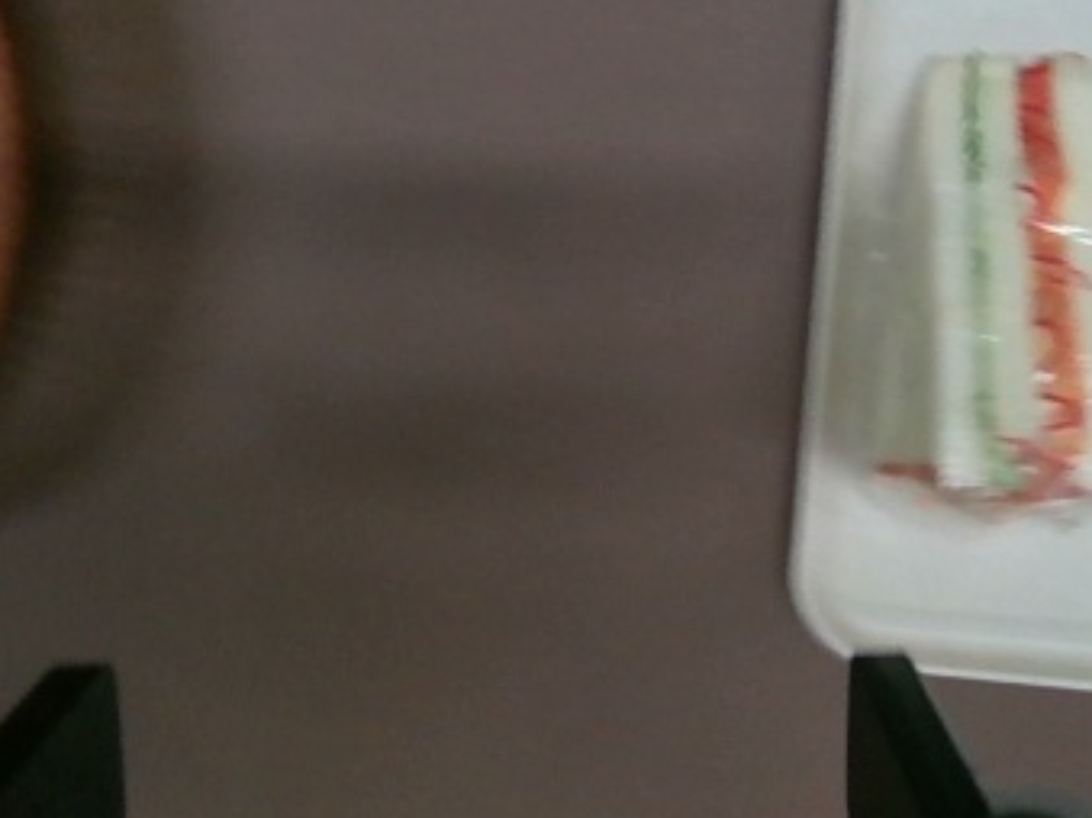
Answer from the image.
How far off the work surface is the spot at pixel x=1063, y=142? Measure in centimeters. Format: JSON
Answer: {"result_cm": 2.5}
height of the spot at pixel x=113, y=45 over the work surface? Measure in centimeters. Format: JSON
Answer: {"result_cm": 0.0}
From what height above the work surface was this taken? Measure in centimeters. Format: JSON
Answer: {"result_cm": 40.8}
